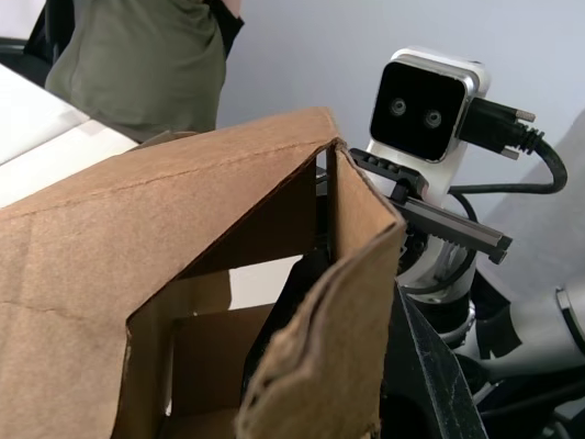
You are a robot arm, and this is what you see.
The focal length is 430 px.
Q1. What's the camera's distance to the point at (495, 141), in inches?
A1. 7.6 inches

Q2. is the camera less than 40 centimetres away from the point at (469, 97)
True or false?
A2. true

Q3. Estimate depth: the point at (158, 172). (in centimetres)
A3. 6.7 centimetres

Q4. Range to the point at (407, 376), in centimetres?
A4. 6.5 centimetres

